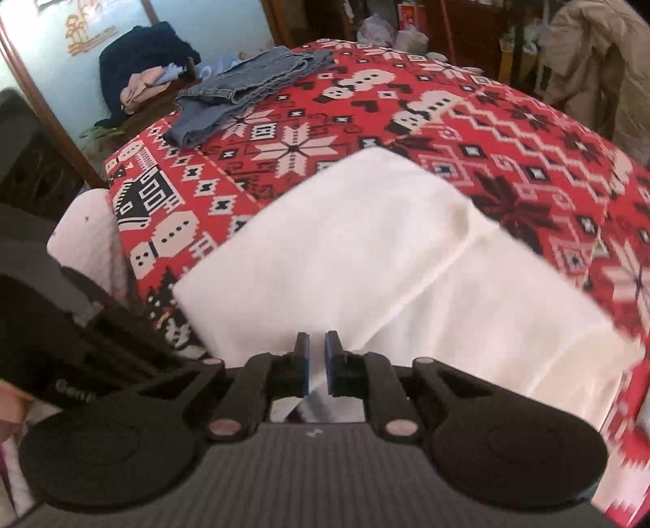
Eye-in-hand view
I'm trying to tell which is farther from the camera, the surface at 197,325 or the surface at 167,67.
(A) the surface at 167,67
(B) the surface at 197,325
A
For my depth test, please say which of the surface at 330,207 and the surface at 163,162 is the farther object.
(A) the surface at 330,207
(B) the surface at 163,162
B
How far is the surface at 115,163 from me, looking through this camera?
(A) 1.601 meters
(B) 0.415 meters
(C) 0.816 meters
B
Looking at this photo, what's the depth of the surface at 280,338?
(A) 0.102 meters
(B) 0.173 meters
B
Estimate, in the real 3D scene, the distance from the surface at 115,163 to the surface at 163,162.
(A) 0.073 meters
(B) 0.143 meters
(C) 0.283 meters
B
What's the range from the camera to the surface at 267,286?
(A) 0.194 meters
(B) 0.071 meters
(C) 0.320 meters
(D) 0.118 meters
A
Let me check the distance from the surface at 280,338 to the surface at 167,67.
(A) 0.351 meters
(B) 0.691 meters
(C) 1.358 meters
C
